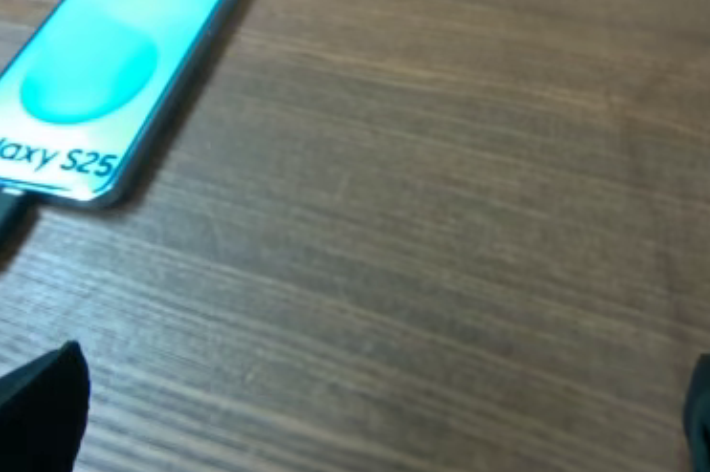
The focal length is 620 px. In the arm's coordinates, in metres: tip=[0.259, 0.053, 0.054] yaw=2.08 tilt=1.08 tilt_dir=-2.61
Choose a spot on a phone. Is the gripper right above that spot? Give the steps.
Phone: pixel (52, 138)
Going straight down, the gripper lands at: (397, 469)
Error right in the picture ≈ -0.115 m
Error up in the picture ≈ 0.097 m
Picture right, in the arm's axes = (cos(yaw), sin(yaw)) = (cos(2.08), sin(2.08)) = (-0.487, 0.873)
Picture up, in the arm's axes = (-sin(yaw), cos(yaw)) = (-0.873, -0.487)
Move = error right * picture right + error up * picture up = -0.115 * (-0.487, 0.873) + 0.097 * (-0.873, -0.487) = (-0.029, -0.148) m
Goal = tip + move = (0.259, 0.053) + (-0.029, -0.148) = (0.230, -0.095) m
Distance to move = sqrt((-0.029)^2 + (-0.148)^2) = 0.151 m
Lined up (within 0.02 m)? 0.151 >= 0.02, so no
